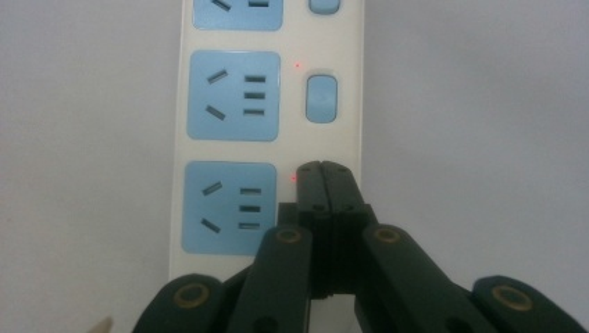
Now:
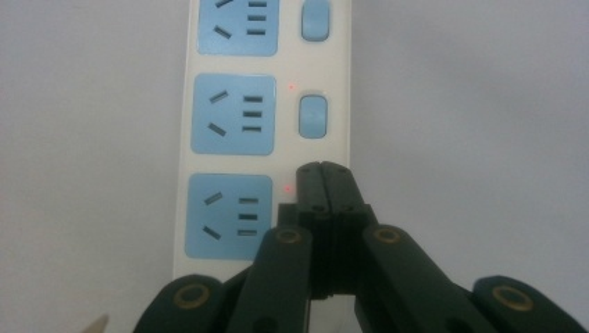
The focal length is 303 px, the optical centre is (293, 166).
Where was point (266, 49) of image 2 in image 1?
[269, 23]
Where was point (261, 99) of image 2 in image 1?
[264, 79]
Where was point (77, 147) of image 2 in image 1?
[66, 133]
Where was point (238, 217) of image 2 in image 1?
[239, 208]
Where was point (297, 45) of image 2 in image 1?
[305, 18]
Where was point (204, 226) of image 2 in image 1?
[203, 219]
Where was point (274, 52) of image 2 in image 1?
[278, 26]
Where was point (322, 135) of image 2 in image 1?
[332, 119]
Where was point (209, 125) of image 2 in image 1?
[206, 108]
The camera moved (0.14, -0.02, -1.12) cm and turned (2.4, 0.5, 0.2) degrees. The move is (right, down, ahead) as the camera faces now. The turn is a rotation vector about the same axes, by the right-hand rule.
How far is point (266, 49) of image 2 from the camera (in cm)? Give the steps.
Match in image 1: (269, 23)
Lens distortion: small
Without the rotation = (269, 23) rotated by (-2.4, -0.5, -0.2) degrees = (266, 38)
Parallax in y = 38 - 49 = -11 px
Pixels from centre = 38 - 166 = -128 px
Depth = (focal length × move down - pixels from centre × move ahead) / parallax = (303 × (-0.02) - (-128) × (-1.12)) / (-11) = (-6.06 - 143.36) / (-11) = -149.42 / (-11) = 13.6 cm
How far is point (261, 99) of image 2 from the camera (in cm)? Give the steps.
Match in image 1: (264, 79)
Lens distortion: small
Without the rotation = (264, 79) rotated by (-2.4, -0.5, -0.2) degrees = (261, 93)
Parallax in y = 93 - 99 = -6 px, too small to triangulate
Depth by eye ≈ 12.6 cm
